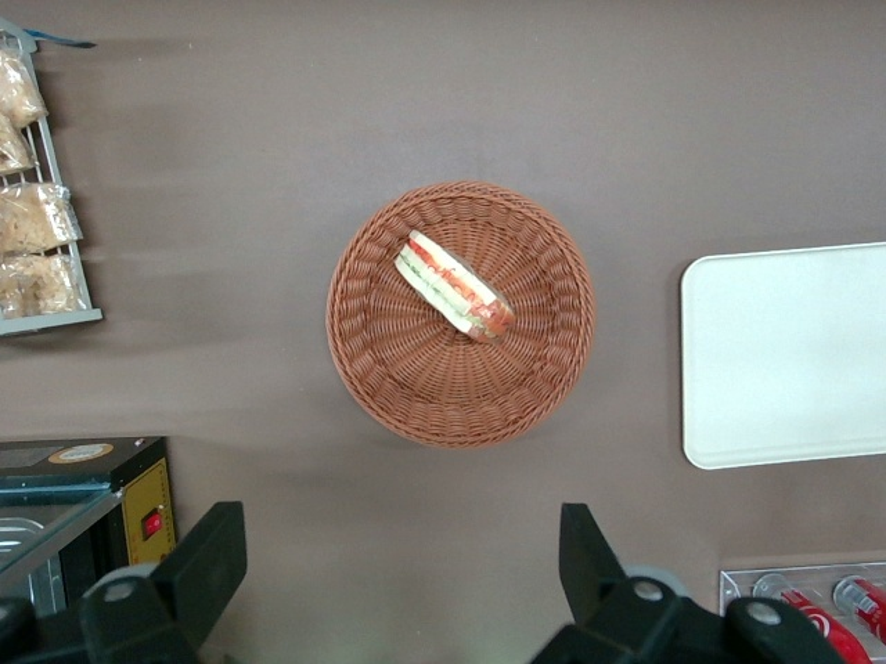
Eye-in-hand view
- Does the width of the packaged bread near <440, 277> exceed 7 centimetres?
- no
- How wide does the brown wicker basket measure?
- about 29.2 centimetres
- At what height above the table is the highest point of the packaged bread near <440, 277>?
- about 13.0 centimetres
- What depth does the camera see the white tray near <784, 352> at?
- about 65.6 centimetres
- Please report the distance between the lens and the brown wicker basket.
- about 63.9 centimetres
